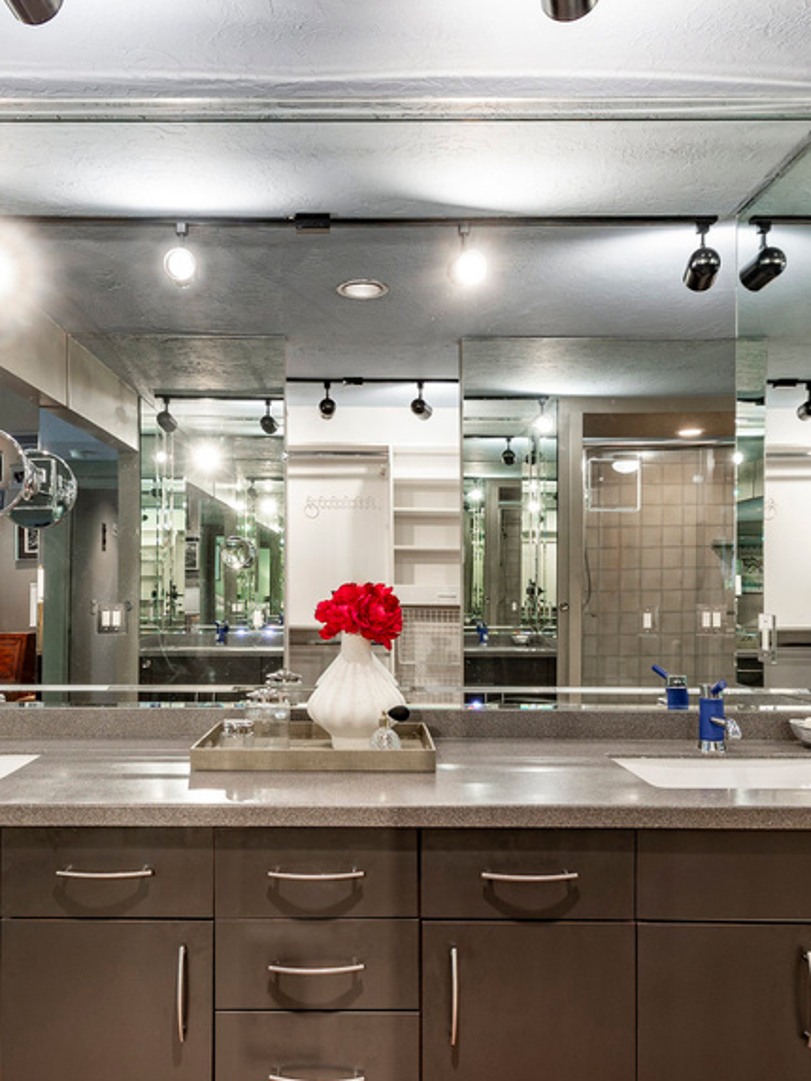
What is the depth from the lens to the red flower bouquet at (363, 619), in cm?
211.5
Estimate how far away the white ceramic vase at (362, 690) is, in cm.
206.6
